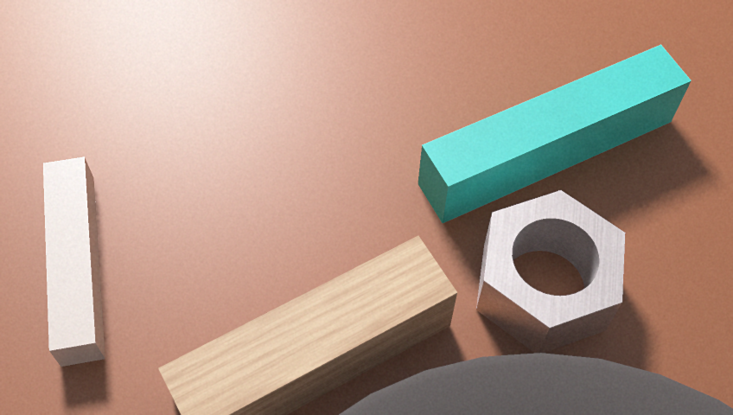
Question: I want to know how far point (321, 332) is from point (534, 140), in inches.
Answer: 3.5

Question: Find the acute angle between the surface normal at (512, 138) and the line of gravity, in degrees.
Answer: 0

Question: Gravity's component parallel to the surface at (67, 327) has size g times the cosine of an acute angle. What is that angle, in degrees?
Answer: 90

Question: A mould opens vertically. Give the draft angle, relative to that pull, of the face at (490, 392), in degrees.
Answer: 70

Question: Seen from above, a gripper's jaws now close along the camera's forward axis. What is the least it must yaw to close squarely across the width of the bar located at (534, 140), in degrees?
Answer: 27

